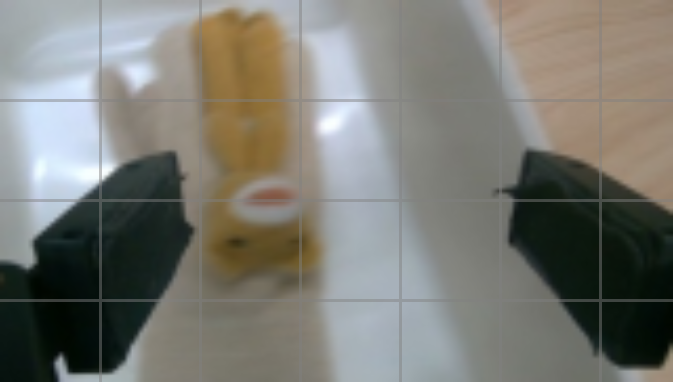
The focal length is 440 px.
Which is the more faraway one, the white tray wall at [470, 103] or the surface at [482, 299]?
The white tray wall at [470, 103].
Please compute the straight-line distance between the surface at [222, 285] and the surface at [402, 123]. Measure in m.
0.13m.
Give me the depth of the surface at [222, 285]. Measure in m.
0.20m.
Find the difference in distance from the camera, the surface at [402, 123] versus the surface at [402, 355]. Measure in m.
0.04m.
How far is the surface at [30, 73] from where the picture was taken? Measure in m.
0.22m.
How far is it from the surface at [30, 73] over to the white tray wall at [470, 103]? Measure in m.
0.24m.
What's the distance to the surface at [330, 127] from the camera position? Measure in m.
0.24m.
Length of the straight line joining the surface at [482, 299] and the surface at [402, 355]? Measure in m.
0.05m.
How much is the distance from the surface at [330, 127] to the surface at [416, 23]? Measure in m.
0.09m.
